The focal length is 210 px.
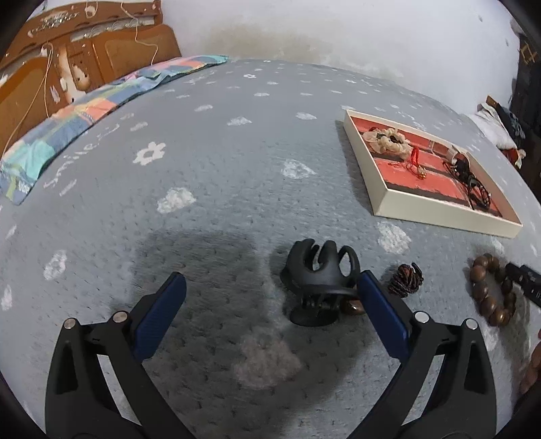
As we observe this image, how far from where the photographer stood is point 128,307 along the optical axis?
110 millimetres

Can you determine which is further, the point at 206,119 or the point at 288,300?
the point at 206,119

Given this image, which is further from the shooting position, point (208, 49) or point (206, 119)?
point (208, 49)

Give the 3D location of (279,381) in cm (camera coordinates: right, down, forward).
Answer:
(0.5, 9.2, 8.9)

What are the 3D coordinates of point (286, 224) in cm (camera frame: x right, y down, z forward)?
(1.4, 0.8, 17.5)

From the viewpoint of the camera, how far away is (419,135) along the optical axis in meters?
0.320

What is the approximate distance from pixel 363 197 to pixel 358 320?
0.134 meters

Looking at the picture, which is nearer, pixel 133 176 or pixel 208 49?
pixel 133 176

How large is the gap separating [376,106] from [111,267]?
69.2 cm

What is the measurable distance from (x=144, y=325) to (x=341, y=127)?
15.32 inches

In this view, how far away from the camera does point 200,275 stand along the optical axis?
0.444 feet

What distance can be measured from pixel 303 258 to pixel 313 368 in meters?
0.068

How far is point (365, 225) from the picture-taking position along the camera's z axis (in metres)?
0.180

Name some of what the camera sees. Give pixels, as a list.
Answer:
- bead bracelet (494, 290)
- wooden headboard (101, 51)
- patchwork pillow (68, 128)

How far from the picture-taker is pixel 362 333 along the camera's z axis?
0.111 meters

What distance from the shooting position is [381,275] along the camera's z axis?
143 millimetres

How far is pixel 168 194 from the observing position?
7.58 inches

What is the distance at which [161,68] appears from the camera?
2.165 feet
